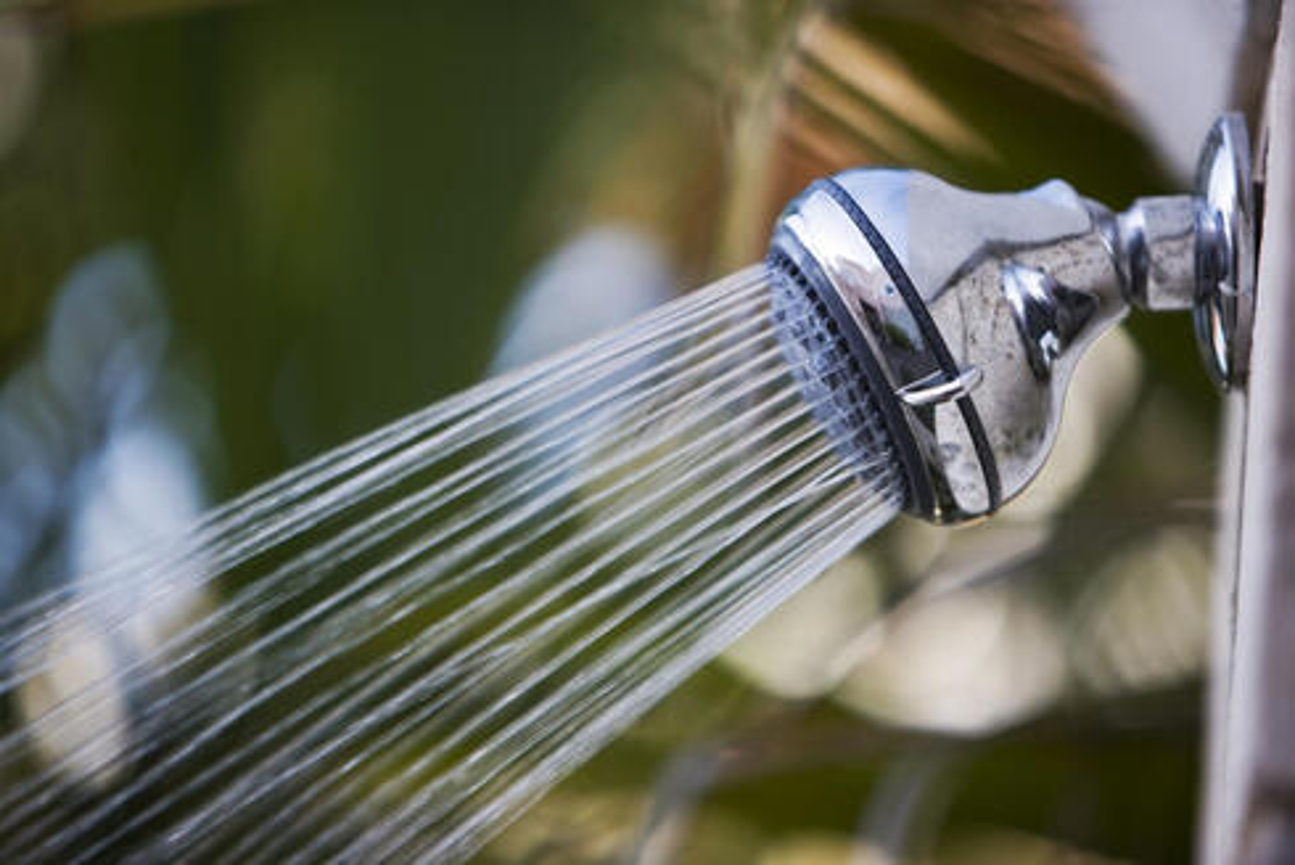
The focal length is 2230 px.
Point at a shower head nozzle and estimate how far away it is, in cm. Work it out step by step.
Pixel: (997, 305)
Endpoints: (802, 353), (1251, 242)
Size in pixels = sqrt((1251 - 802)**2 + (353 - 242)**2) = 463 px
Physical size ~ 11.5 cm
Depth = focal length * physical size / size in pixels = 2230 * 11.5 / 463 = 55.4 cm
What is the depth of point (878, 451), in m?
0.562
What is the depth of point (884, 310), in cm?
54.4
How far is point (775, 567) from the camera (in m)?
0.605
